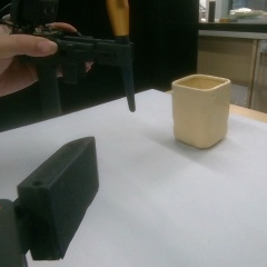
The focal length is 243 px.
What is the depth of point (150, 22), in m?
1.19
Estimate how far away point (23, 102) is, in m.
1.02
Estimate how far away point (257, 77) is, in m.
1.75
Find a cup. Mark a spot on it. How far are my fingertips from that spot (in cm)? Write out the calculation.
Where the fingertips would meet: pixel (185, 147), depth ≈ 11.2 cm
Cup: pixel (200, 111), depth ≈ 38.5 cm
Forward = object depth - fingertip depth = 38.5 - 11.2 = 27.3 cm
Right of the fingertips ≈ 4.6 cm
Down from the fingertips ≈ -4.1 cm
Distance = √(forward² + right² + down²) = √(27.3² + 4.6² + (-4.1)²) = 28.0 cm
